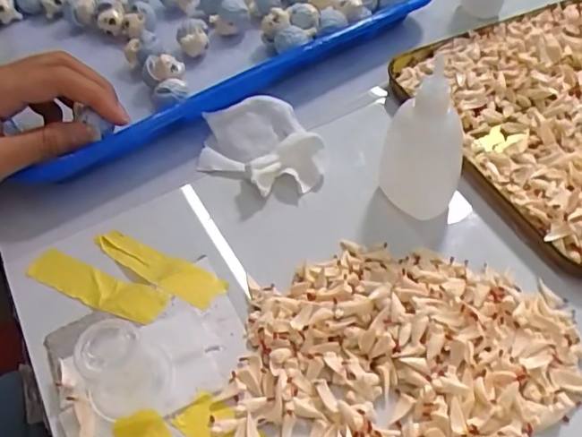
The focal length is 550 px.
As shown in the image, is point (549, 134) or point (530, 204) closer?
point (530, 204)

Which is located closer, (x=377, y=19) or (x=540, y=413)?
(x=540, y=413)

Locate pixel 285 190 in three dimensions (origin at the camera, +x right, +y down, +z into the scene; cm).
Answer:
(-0.3, -1.7, 32.8)

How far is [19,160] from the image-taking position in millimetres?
311

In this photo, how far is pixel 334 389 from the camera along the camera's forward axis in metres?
0.25

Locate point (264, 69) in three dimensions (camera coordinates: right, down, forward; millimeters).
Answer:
(-18, -100, 365)

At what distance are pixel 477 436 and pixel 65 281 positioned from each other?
0.719ft

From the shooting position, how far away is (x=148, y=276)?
29.6 centimetres

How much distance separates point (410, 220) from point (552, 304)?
88 millimetres

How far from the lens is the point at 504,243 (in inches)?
11.49

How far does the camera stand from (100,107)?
32.3 cm

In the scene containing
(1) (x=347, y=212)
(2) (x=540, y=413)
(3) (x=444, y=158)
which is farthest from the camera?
(1) (x=347, y=212)

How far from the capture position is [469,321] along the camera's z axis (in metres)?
0.26

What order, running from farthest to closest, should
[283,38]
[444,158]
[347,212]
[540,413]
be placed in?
[283,38] → [347,212] → [444,158] → [540,413]

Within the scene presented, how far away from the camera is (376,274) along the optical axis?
273mm

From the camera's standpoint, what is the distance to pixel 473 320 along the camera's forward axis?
25.5cm

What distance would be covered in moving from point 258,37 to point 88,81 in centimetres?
14.8

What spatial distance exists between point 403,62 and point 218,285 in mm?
210

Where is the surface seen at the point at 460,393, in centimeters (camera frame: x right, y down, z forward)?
(7.3, 7.6, 23.6)

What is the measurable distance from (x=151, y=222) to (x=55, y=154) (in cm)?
6.9

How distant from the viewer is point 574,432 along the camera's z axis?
0.767 feet

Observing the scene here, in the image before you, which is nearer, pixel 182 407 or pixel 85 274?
pixel 182 407

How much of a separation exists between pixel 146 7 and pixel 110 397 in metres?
0.30
